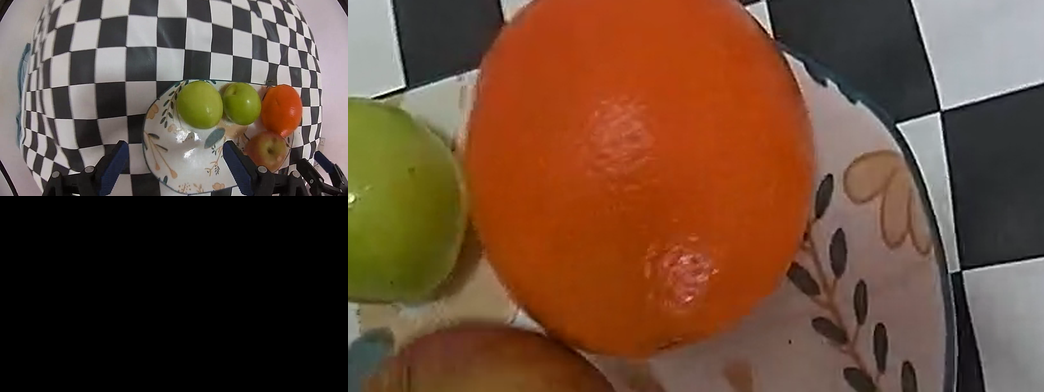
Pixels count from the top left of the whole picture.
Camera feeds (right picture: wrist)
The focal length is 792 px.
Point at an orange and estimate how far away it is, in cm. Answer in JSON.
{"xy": [639, 157], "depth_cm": 14.3}
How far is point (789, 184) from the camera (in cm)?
15.9
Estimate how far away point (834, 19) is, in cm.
20.0
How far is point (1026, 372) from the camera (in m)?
0.166
